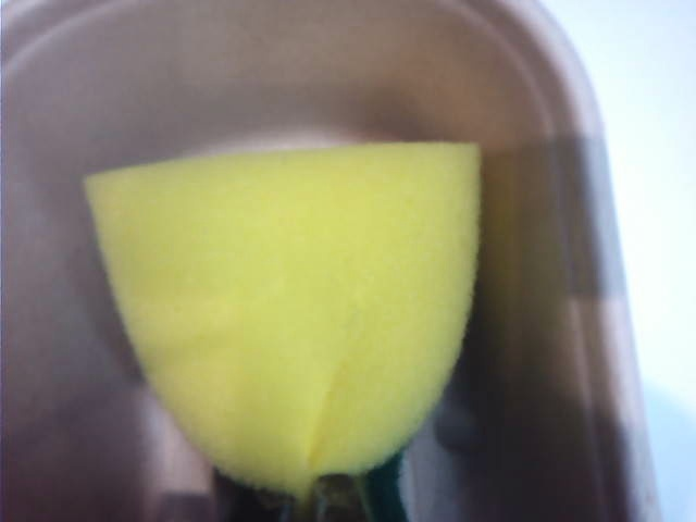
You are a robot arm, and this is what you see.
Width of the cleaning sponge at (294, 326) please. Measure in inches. roughly 2.4 inches
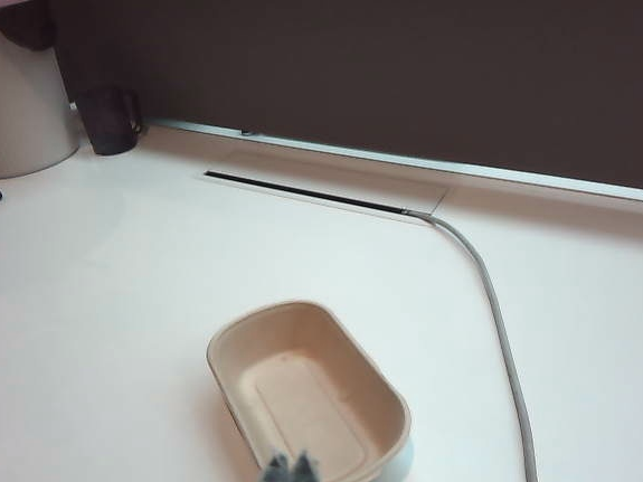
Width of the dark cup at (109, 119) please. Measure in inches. roughly 3.7 inches
